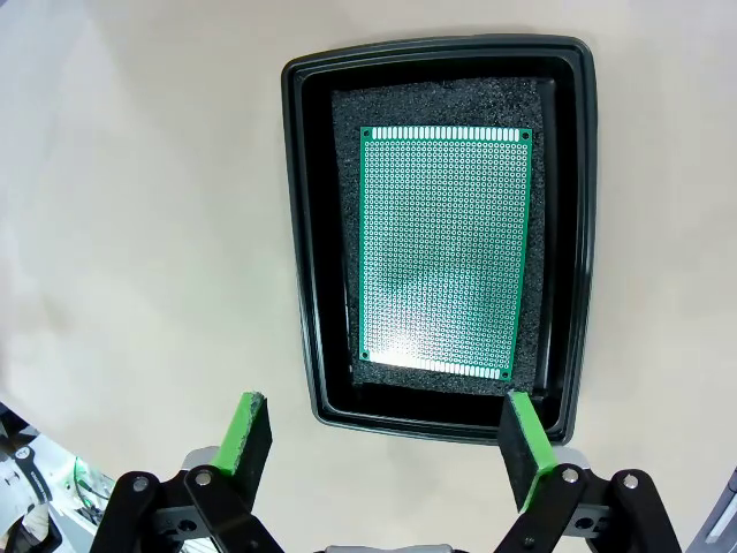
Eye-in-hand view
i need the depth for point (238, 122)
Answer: 8.7 in
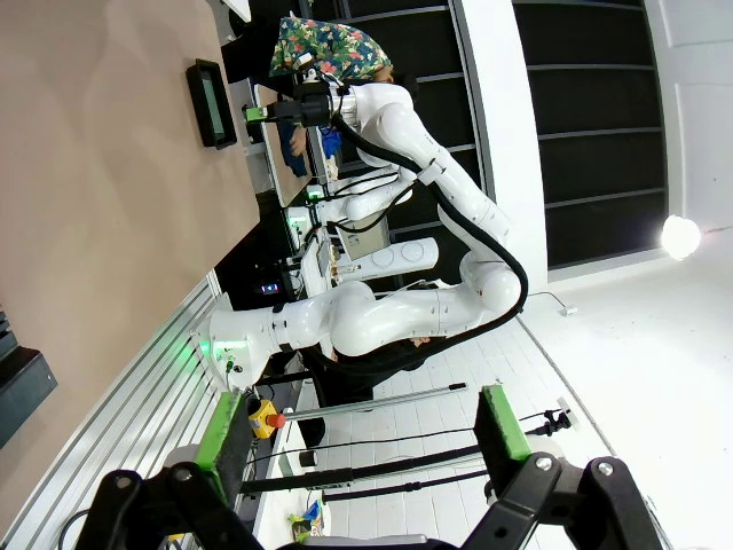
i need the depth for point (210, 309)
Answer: 37.7 in
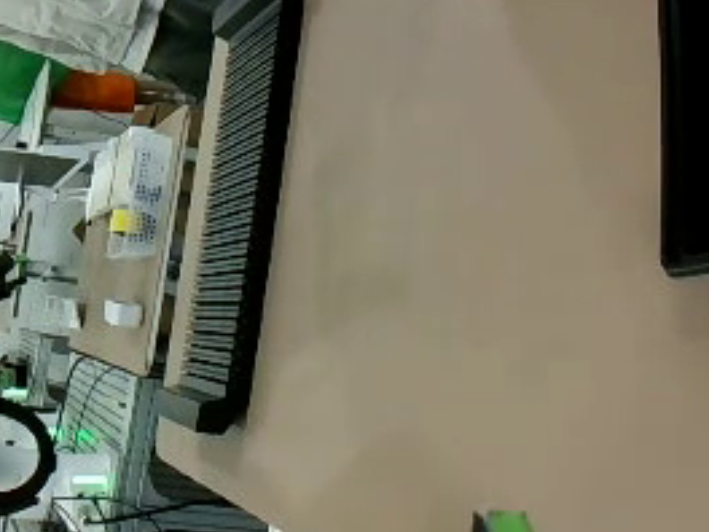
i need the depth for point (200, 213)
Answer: 46.0 in
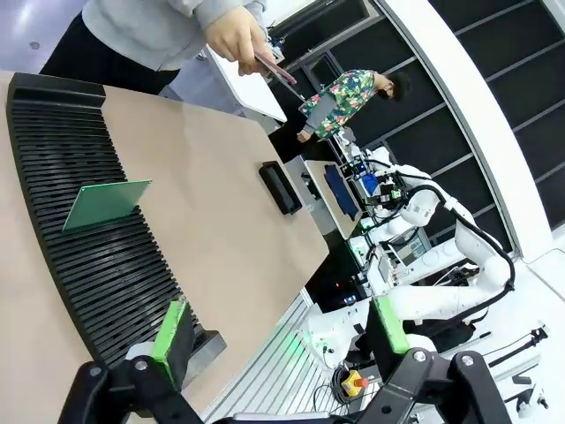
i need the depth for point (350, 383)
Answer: 40.9 in
